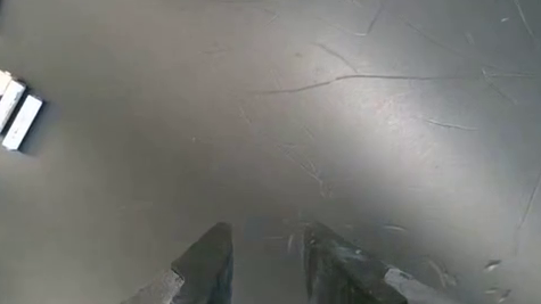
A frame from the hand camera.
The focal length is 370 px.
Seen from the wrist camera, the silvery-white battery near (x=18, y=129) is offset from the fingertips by 16.4 cm left.
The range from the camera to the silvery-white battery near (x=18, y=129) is 26.6 cm.
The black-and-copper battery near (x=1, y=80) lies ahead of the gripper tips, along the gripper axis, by 18.1 cm.
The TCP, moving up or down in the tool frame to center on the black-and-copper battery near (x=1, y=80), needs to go 2.8 cm up.
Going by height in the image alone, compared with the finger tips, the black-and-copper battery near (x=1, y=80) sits higher.
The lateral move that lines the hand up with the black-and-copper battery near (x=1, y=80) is 17.8 cm left.
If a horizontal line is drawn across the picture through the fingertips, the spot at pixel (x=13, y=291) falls below it.
